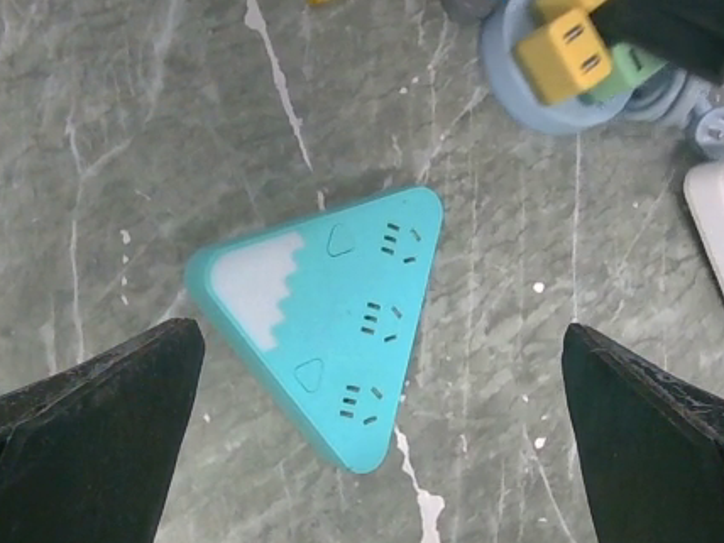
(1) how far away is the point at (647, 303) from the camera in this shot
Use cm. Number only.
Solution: 43
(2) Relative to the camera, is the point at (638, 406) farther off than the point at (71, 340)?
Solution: Nope.
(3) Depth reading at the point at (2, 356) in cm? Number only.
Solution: 31
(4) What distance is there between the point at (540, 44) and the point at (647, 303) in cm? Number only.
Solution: 19
